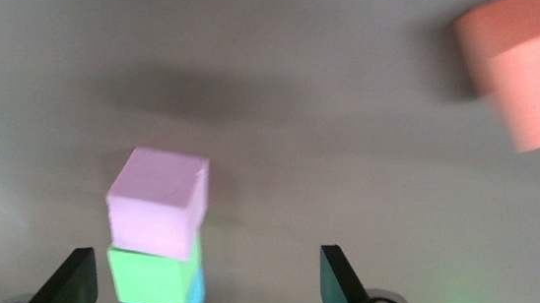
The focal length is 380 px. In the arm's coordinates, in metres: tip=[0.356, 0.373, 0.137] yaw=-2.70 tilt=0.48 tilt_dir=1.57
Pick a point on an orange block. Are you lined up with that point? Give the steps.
Orange block: at (503, 32)
Where the gripper would land: (258, 99)
Offset right in the picture: about 0.127 m
Offset up in the picture: about 0.072 m
Picture right, in the arm's axes = (cos(yaw), sin(yaw)) = (cos(-2.70), sin(-2.70)) = (-0.904, -0.427)
Picture up, in the arm's axes = (-sin(yaw), cos(yaw)) = (0.427, -0.904)
Move = offset right * picture right + offset up * picture up = 0.127 * (-0.904, -0.427) + 0.072 * (0.427, -0.904) = (-0.084, -0.119) m
Goal = tip + move = (0.356, 0.373) + (-0.084, -0.119) = (0.272, 0.254) m
Distance to move = sqrt((-0.084)^2 + (-0.119)^2) = 0.146 m
Lined up (within 0.02 m)? 0.146 >= 0.02, so no
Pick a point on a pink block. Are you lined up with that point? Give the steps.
Pink block: at (157, 197)
Where the gripper would land: (258, 99)
Offset right in the picture: about -0.062 m
Offset up in the picture: about -0.055 m
Picture right, in the arm's axes = (cos(yaw), sin(yaw)) = (cos(-2.70), sin(-2.70)) = (-0.904, -0.427)
Picture up, in the arm's axes = (-sin(yaw), cos(yaw)) = (0.427, -0.904)
Move = offset right * picture right + offset up * picture up = -0.062 * (-0.904, -0.427) + (-0.055) * (0.427, -0.904) = (0.033, 0.076) m
Goal = tip + move = (0.356, 0.373) + (0.033, 0.076) = (0.389, 0.449) m
Distance to move = sqrt(0.033^2 + 0.076^2) = 0.083 m
Lined up (within 0.02 m)? 0.083 >= 0.02, so no
